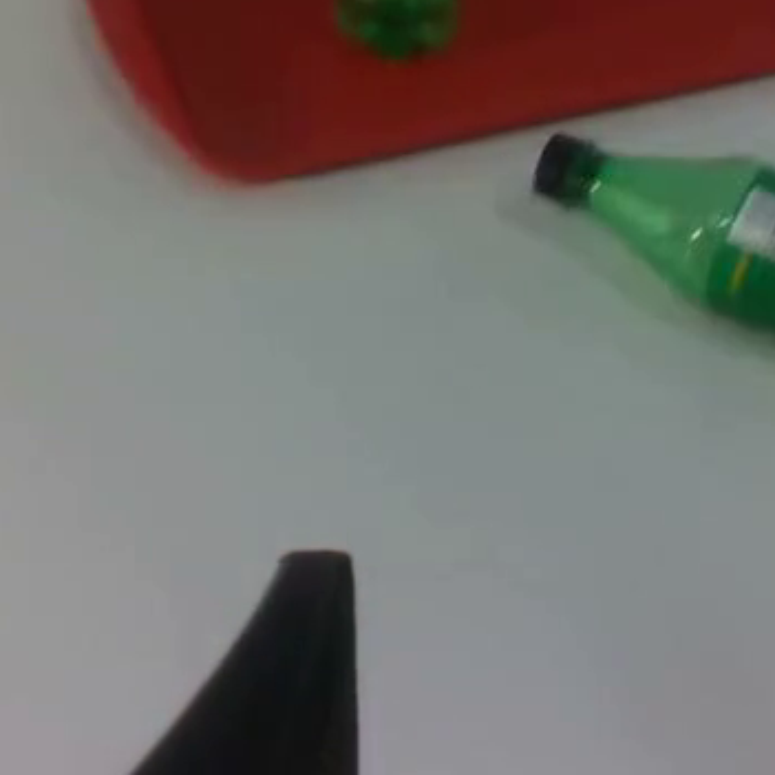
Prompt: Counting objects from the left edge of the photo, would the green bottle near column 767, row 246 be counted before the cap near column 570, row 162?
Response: no

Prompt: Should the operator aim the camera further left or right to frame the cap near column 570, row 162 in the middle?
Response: right

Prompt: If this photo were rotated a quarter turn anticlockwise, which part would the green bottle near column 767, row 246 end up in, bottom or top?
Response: top

